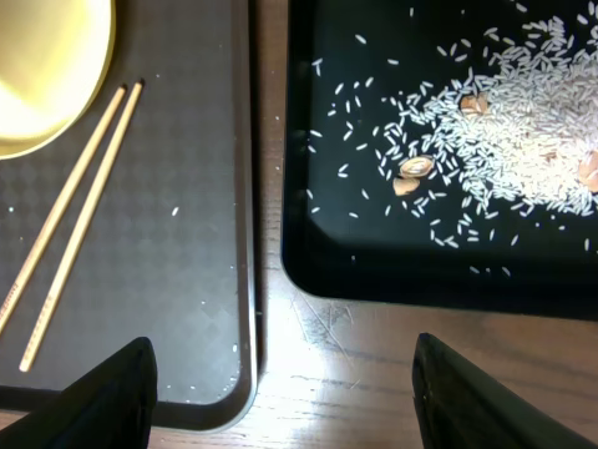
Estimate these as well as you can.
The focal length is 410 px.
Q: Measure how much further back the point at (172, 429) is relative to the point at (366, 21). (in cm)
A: 5.7
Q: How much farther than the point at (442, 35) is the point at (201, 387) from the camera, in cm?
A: 6.2
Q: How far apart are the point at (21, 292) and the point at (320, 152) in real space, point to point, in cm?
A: 24.9
